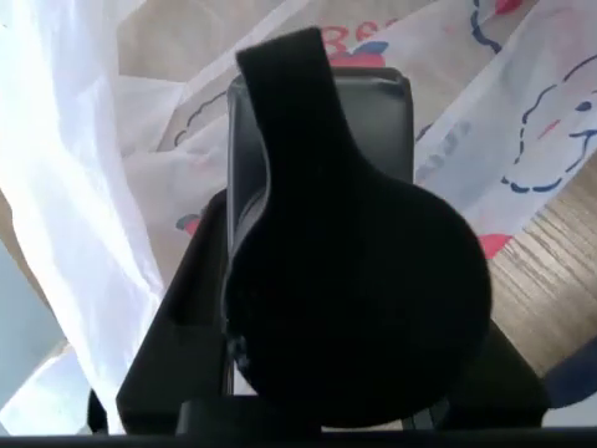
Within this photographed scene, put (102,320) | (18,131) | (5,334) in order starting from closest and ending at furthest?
(18,131)
(102,320)
(5,334)

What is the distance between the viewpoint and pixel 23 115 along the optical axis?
0.112 metres

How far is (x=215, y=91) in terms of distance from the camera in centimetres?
21.3

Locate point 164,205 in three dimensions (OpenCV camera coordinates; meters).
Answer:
(-0.069, -0.009, 0.205)

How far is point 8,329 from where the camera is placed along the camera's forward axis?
1079 mm

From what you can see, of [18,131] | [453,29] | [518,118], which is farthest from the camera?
[453,29]

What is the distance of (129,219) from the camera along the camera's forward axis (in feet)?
0.430

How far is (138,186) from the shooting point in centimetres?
20.5

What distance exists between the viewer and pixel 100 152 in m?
0.119

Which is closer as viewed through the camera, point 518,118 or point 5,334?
point 518,118

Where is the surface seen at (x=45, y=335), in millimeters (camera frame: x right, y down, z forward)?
(-694, 306, 1060)

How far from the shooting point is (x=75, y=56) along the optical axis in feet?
0.356

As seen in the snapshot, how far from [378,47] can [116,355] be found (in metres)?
0.177

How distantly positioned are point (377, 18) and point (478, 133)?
0.254ft

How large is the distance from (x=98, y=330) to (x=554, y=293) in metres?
0.183

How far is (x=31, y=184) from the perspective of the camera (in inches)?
4.75

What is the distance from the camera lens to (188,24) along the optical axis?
0.216 metres

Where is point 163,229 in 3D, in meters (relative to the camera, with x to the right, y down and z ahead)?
(-0.069, 0.003, 0.204)

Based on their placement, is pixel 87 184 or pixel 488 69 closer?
pixel 87 184

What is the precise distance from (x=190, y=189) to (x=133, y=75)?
0.074m

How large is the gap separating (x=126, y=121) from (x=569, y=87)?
0.639 feet

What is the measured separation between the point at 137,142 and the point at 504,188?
6.70 inches
